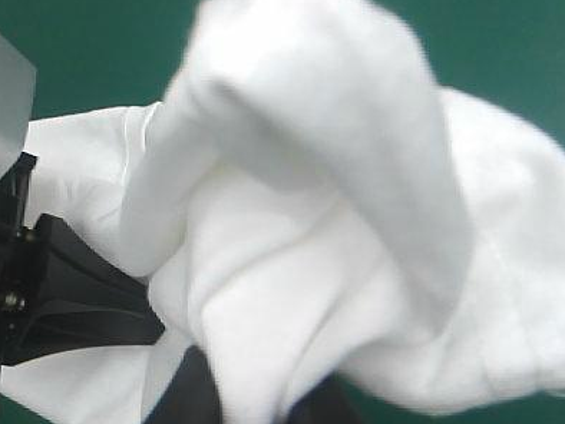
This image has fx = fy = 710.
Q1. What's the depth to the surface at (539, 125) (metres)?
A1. 0.28

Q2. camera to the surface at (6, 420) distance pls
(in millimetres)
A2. 384

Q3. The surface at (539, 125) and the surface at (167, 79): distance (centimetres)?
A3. 19

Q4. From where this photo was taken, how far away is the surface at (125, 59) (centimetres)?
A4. 39

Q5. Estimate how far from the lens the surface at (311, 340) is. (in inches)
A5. 4

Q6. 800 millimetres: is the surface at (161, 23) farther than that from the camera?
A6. nope

